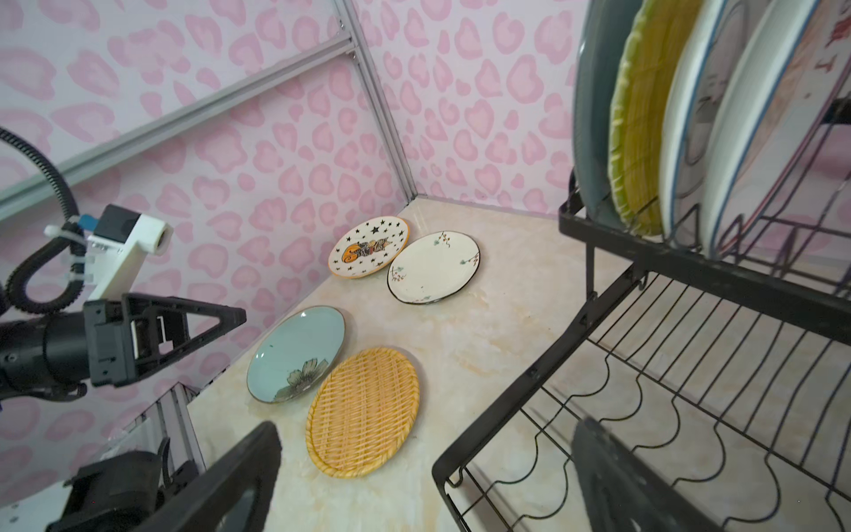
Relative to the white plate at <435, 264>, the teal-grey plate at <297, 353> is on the left in the image.
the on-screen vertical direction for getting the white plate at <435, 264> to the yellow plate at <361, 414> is down
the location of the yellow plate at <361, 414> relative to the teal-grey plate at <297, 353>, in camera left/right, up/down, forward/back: 15.2 cm right, 4.8 cm down and 13.4 cm back
